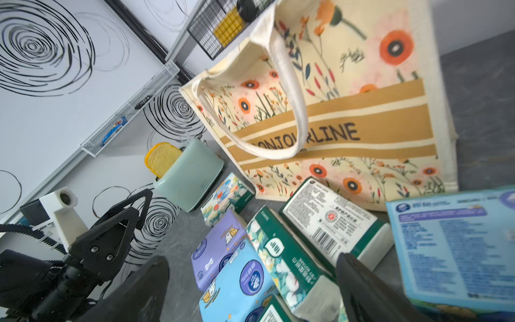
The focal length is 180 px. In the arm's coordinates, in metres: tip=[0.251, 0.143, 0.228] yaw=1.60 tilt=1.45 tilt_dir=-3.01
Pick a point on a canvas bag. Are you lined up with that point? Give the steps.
Canvas bag: pixel (348, 111)
Going straight down, the gripper lands: below the picture
Gap right in the picture ≈ 0.100 m
Gap up in the picture ≈ 0.163 m
Picture right, in the arm's axes = (cos(yaw), sin(yaw)) = (cos(1.60), sin(1.60)) = (-0.029, 1.000)
Picture up, in the arm's axes = (-sin(yaw), cos(yaw)) = (-1.000, -0.029)
Move = gap right × picture right + gap up × picture up = 0.100 × (-0.029, 1.000) + 0.163 × (-1.000, -0.029) = (-0.166, 0.095) m
Target = tip + move = (0.251, 0.143) + (-0.166, 0.095) = (0.085, 0.238) m
Length of the move = √((-0.166)² + 0.095²) = 0.191 m
Lined up (within 0.02 m)? 0.191 ≥ 0.02, so no
